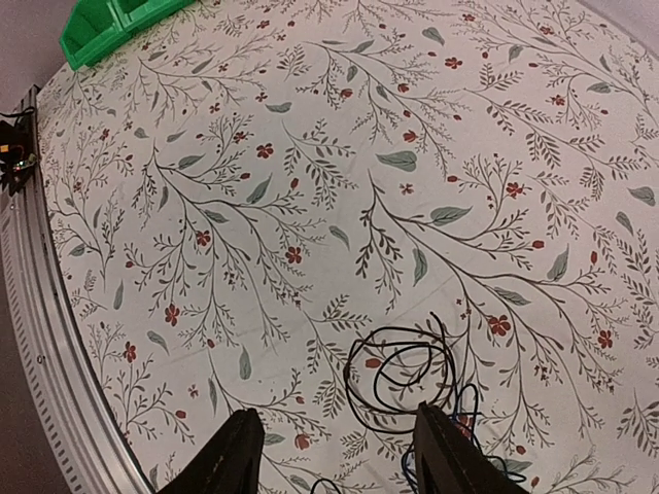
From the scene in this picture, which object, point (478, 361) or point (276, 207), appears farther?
point (276, 207)

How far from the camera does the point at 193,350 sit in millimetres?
269

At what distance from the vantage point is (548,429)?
0.634 ft

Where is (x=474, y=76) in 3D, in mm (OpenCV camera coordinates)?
(135, -158, 286)

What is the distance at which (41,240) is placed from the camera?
359mm

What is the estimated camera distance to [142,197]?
1.080 feet

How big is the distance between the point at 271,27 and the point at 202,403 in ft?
1.345

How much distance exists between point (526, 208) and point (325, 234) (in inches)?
6.29

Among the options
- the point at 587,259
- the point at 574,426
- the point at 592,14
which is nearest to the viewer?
the point at 574,426

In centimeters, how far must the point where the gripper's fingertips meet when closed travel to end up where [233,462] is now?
3.3

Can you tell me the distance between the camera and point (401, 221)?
26.2 cm

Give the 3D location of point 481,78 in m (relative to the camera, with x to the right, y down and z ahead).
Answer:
(0.141, -0.155, 0.283)

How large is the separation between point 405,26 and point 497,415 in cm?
37.3

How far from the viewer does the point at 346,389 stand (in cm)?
23.0

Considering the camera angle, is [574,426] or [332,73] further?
[332,73]

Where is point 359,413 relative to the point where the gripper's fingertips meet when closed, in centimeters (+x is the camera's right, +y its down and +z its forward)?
(1.9, 6.7, 13.5)

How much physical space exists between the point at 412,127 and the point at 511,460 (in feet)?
0.902

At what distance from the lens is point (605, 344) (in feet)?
0.653

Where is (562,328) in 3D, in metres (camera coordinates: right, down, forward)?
(0.168, 0.061, 0.212)

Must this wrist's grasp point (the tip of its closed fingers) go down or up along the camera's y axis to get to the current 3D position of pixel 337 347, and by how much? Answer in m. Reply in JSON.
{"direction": "down", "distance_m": 0.022}

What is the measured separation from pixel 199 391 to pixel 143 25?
531mm

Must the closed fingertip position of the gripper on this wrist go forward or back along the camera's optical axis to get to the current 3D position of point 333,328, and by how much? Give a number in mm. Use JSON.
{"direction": "forward", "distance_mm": 157}

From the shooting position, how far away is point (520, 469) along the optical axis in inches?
7.46

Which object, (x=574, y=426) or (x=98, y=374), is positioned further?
(x=98, y=374)

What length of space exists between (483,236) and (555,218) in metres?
0.064

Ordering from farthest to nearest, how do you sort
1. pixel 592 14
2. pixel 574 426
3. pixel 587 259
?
pixel 592 14 → pixel 587 259 → pixel 574 426

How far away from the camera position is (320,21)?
1.147ft
